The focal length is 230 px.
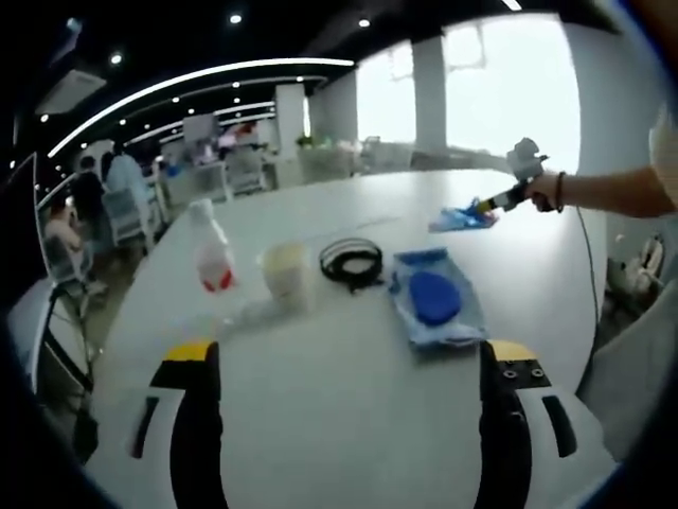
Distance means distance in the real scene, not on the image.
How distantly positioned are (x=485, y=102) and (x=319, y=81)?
4566mm

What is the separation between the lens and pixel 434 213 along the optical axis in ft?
2.09

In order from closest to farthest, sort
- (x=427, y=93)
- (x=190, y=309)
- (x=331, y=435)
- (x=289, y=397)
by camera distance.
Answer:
(x=331, y=435) → (x=289, y=397) → (x=190, y=309) → (x=427, y=93)

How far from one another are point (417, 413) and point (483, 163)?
8.486 ft

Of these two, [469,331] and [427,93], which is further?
[427,93]

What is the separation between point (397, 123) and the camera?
3.17m

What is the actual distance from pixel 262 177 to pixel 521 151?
2.95m

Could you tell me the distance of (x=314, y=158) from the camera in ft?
6.14

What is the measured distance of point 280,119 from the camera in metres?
4.57

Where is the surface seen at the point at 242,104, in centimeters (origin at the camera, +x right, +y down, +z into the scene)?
(-289.0, -393.5, 472.6)

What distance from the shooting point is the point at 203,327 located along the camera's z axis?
0.27 metres

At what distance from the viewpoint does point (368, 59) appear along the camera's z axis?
10.330 ft

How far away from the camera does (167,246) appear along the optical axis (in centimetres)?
53.2

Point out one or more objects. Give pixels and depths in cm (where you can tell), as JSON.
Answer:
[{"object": "white table", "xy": [339, 424], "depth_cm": 16.3}, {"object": "red label", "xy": [224, 281], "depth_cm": 24.8}, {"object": "blue disc", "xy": [432, 300], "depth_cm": 29.6}, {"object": "black coiled cable", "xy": [351, 261]}, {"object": "pale cup", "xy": [286, 278], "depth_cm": 27.6}]

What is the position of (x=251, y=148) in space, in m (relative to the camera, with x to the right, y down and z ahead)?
(-2.456, -2.541, 4.973)

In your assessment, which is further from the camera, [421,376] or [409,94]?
[409,94]

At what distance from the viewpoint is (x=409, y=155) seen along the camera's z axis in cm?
242.9

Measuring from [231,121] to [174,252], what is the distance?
6.18 meters
